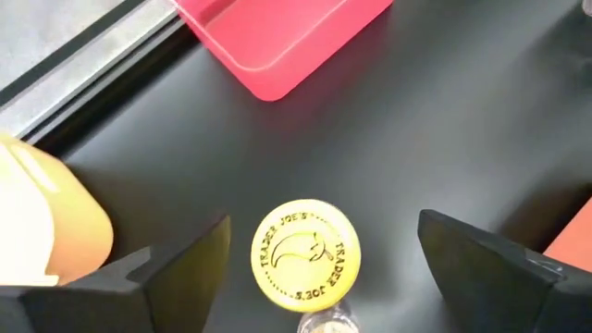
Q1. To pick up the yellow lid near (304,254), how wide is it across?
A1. 4.9 cm

